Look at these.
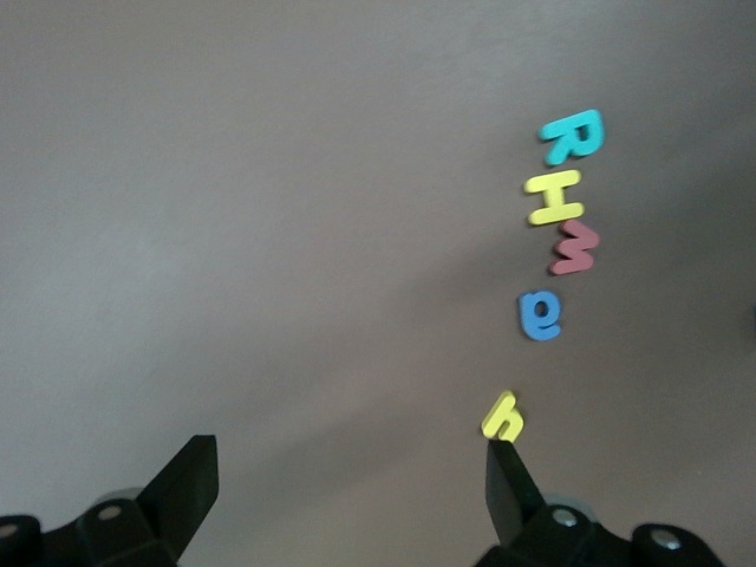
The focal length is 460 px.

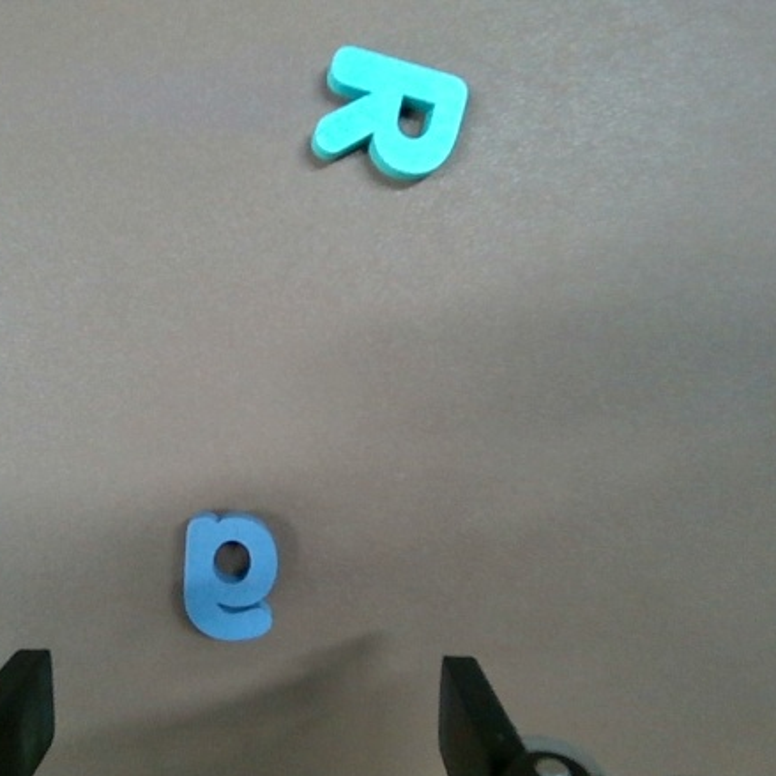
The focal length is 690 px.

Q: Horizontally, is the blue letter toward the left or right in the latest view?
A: Left
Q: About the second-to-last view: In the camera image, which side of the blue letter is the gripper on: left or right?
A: Left
